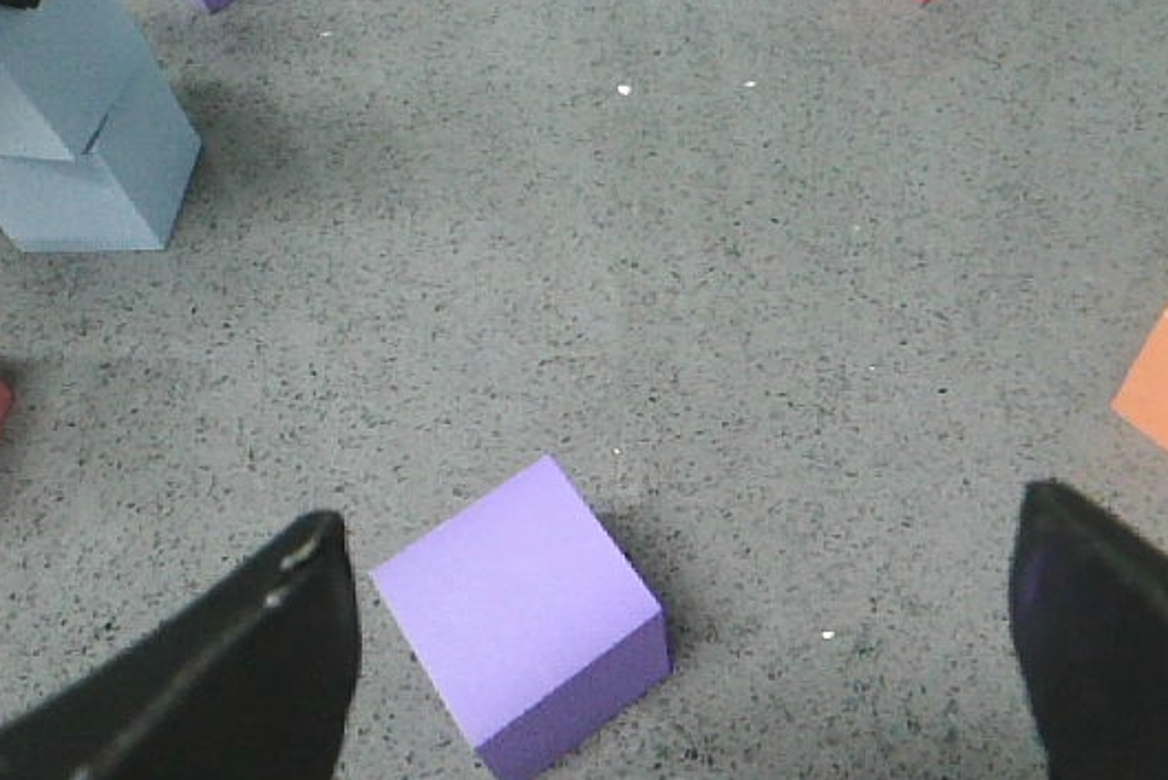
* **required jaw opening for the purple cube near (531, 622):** 2.3 inches.
